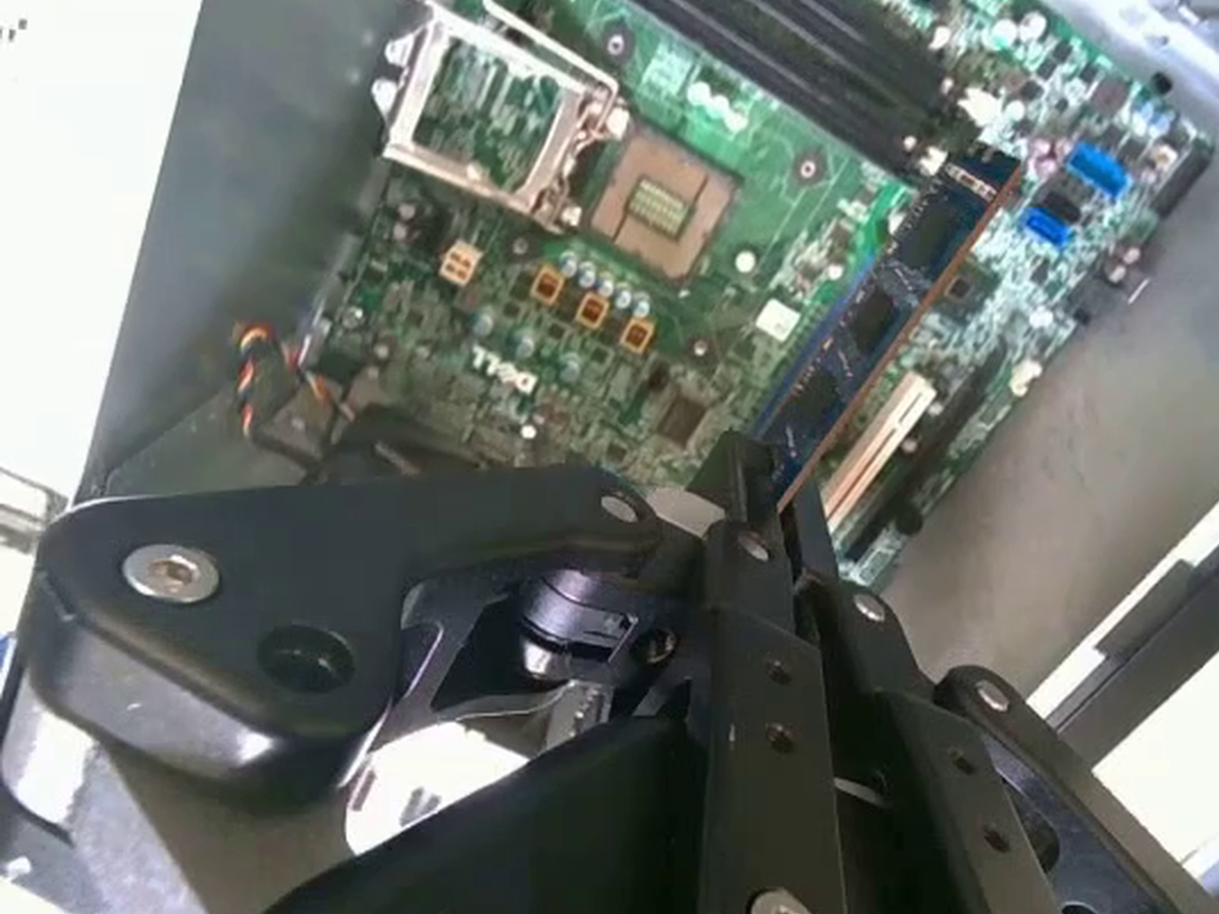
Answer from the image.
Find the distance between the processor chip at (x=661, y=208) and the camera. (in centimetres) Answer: Around 31.8 centimetres.
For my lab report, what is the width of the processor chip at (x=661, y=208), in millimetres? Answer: Around 39 millimetres.
